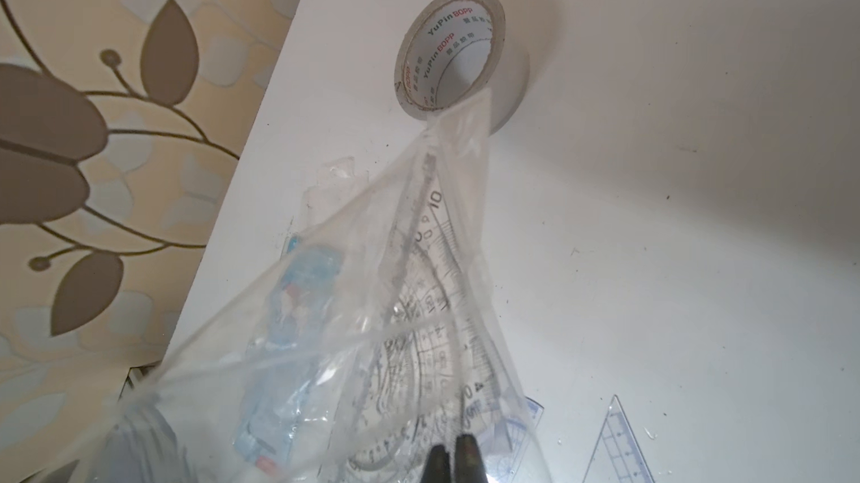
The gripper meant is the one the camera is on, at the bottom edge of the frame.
if the hand moves 7in straight ahead, does it still fall short of the tape roll located at (460, 54)
A: No B: Yes
B
by how far is the tape roll located at (460, 54) above or below the gripper axis in the wrist cam image
A: 3in up B: 3in down
A
